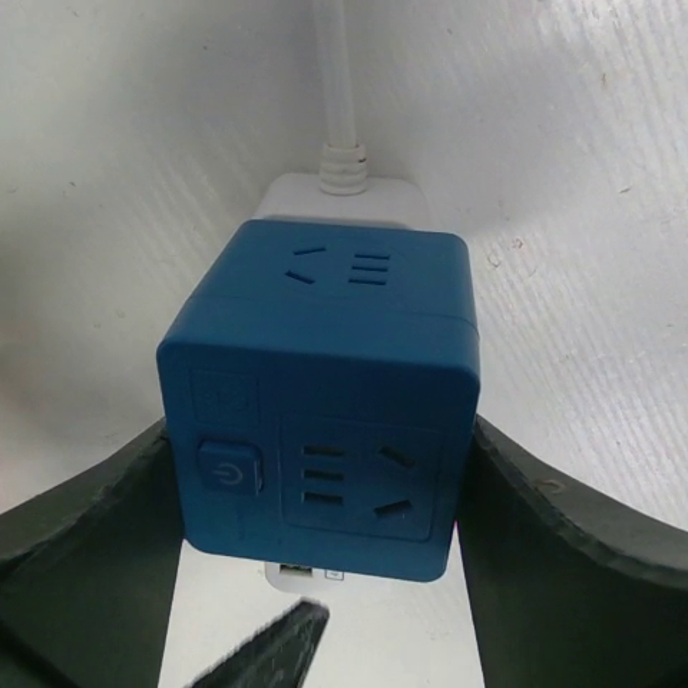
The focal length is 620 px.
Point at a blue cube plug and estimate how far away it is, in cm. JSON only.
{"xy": [320, 347], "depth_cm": 10.9}
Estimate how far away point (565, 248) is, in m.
0.183
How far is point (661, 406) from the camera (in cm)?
20.5
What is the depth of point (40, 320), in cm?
23.7
